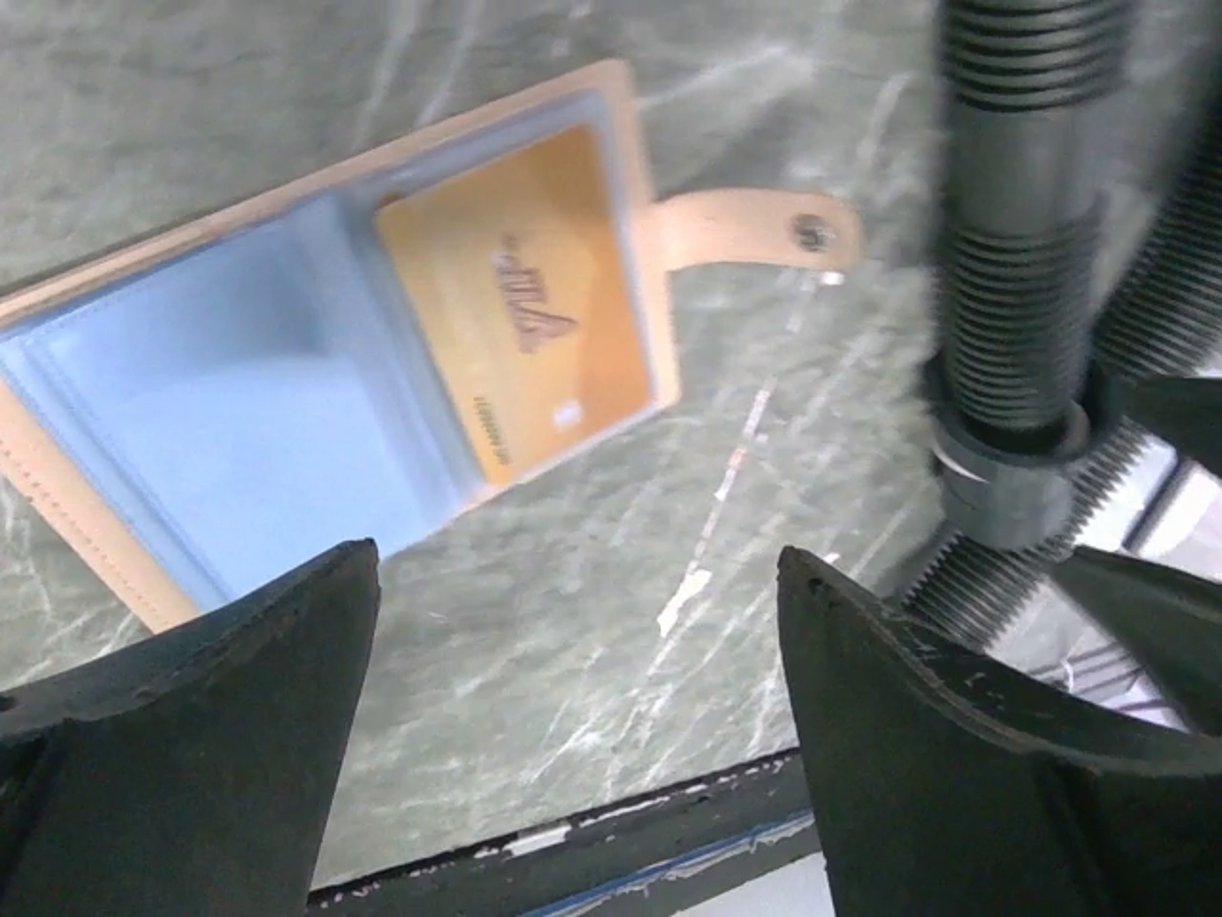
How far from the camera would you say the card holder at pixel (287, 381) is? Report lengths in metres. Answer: 0.185 m
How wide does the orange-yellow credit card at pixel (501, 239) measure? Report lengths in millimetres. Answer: 56 mm
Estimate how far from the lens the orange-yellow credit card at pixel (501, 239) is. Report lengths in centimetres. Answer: 19.4 cm
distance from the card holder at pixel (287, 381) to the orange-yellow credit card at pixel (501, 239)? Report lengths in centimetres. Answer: 5.9 cm
